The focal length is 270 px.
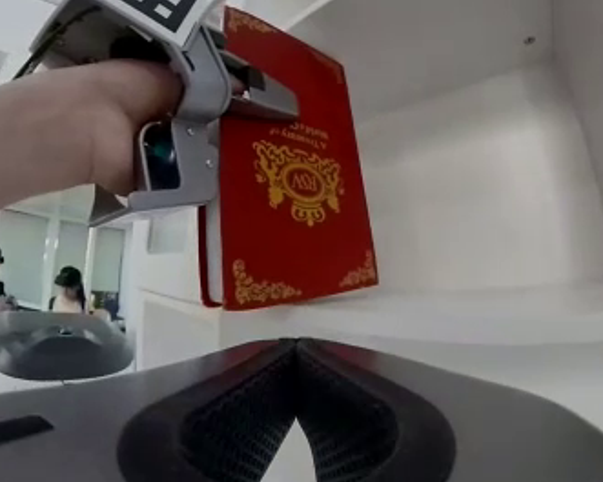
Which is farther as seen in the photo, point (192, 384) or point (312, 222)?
point (312, 222)

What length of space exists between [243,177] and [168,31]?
0.352ft

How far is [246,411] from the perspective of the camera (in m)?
0.083

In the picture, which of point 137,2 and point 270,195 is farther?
point 270,195

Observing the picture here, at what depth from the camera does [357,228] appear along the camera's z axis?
0.275 metres

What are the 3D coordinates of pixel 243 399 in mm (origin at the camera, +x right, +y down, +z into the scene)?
(-18, 50, 81)

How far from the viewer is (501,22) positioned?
8.43 inches

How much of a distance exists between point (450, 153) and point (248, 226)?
1.061 ft

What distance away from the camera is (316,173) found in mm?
246

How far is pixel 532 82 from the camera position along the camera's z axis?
0.891ft

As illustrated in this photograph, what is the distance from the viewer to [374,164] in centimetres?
44.1

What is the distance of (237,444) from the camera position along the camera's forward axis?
7.9 centimetres

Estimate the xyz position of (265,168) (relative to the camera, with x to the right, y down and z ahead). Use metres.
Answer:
(-0.029, -0.056, 0.207)

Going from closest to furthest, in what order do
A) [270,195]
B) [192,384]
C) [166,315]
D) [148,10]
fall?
[192,384]
[148,10]
[270,195]
[166,315]

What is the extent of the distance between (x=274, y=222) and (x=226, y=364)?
129 mm

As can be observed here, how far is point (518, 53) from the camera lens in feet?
0.835

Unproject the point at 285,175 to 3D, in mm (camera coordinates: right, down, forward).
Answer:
(-14, -54, 220)

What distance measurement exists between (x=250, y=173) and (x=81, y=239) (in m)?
6.009

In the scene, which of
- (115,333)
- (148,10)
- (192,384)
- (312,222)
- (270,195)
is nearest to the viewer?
(192,384)

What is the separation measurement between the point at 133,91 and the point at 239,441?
15.9cm

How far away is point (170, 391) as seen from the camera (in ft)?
0.233

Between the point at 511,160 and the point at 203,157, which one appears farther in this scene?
the point at 511,160

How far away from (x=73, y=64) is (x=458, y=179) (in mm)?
434
